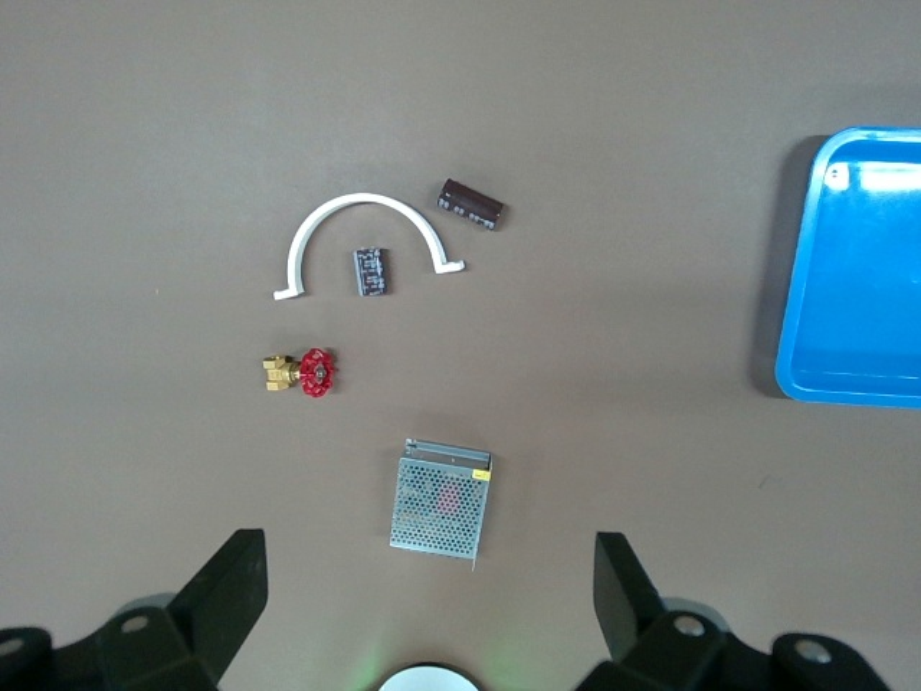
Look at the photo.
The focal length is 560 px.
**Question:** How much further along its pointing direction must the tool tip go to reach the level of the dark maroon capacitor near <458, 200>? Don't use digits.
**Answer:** Four hundred millimetres

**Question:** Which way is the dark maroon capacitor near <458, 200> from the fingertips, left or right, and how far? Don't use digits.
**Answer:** Three millimetres right

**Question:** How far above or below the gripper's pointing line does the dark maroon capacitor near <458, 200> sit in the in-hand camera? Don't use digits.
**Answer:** One hundred seventy-six millimetres up

